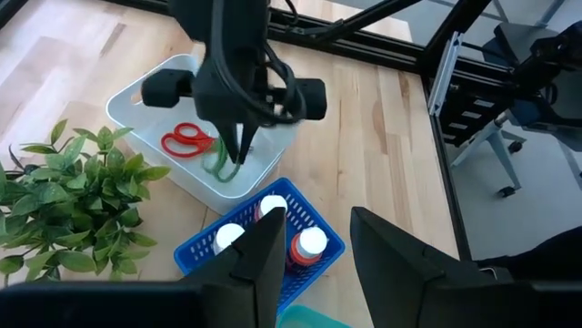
If the white bin at (152, 121) were dragged vertically to the bottom of the photo, would the bottom-left quarter contain it?
=> Yes.
To get the blue basket at (193, 253) more centred, should the arm rotate the camera a bit right?
=> No.
